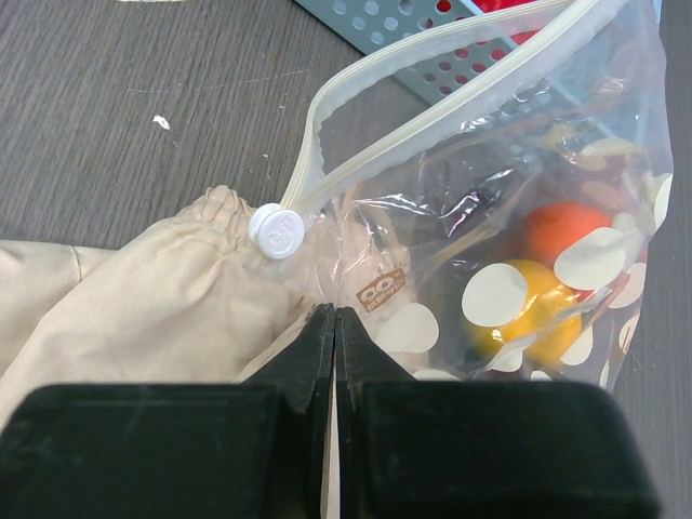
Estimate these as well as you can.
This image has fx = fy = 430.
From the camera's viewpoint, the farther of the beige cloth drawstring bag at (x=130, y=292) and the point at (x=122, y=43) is the point at (x=122, y=43).
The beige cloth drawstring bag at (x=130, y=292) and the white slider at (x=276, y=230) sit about 0.077 m from each other.
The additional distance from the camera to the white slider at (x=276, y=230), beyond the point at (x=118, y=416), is 0.098 m.
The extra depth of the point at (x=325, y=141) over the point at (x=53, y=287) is 0.105 m.
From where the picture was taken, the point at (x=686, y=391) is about 0.432 m away.
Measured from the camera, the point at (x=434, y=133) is 0.130 m away.
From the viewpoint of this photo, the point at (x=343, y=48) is 0.287 m away.
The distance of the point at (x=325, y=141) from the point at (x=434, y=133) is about 0.148 m.
